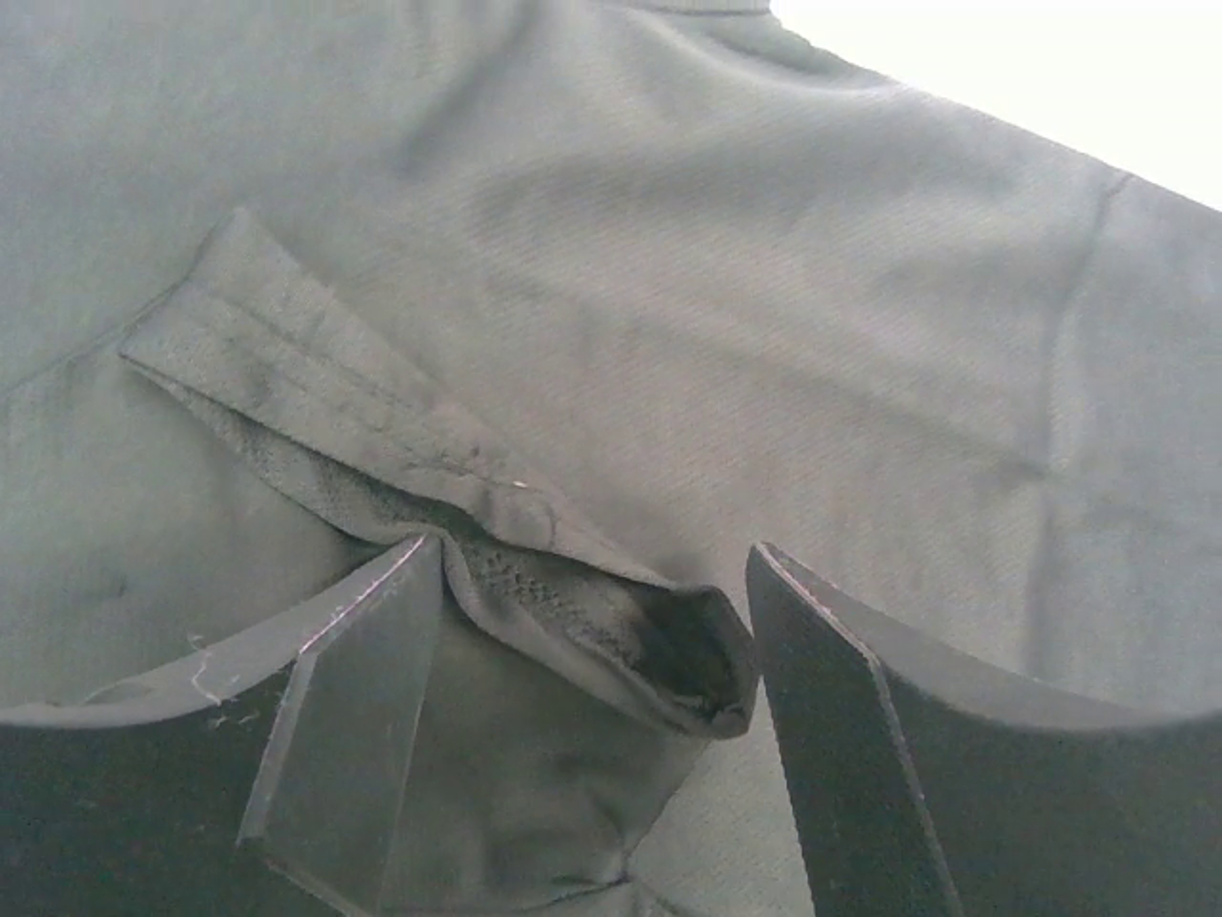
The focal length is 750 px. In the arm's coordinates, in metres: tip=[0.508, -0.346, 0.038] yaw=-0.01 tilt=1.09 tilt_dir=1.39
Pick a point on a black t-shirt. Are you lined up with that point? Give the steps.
Black t-shirt: at (764, 325)
Spot straight below the gripper: (579, 558)
Error right in the image ≈ 0.049 m
Error up in the image ≈ 0.058 m
Image right, in the arm's axes = (cos(yaw), sin(yaw)) = (cos(-0.01), sin(-0.01)) = (1.000, -0.010)
Image up, in the arm's axes = (-sin(yaw), cos(yaw)) = (0.010, 1.000)
Move = error right × image right + error up × image up = 0.049 × (1.000, -0.010) + 0.058 × (0.010, 1.000) = (0.050, 0.058) m
New position = tip + move = (0.508, -0.346) + (0.050, 0.058) = (0.558, -0.288) m
Length of the move = √(0.050² + 0.058²) = 0.077 m
Lined up (within 0.02 m)? 0.077 ≥ 0.02, so no
